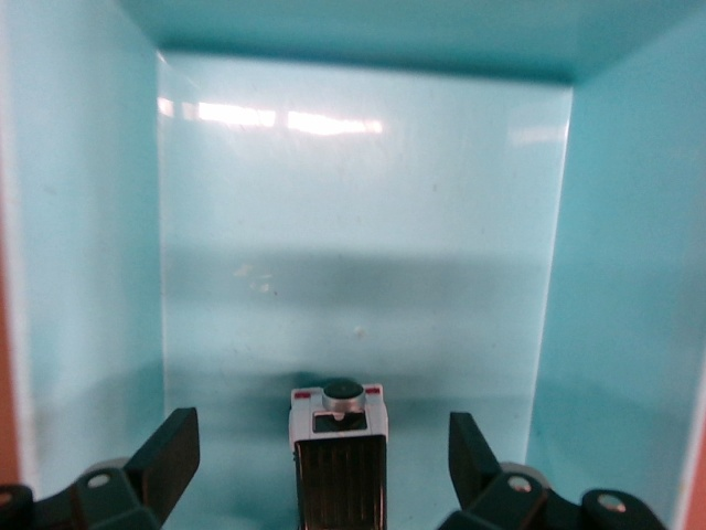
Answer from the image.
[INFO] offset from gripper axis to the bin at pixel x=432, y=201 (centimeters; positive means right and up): 5, 9
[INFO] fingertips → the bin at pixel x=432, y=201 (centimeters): 13
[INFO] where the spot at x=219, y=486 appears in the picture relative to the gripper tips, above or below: below
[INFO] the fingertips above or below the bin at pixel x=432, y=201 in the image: below
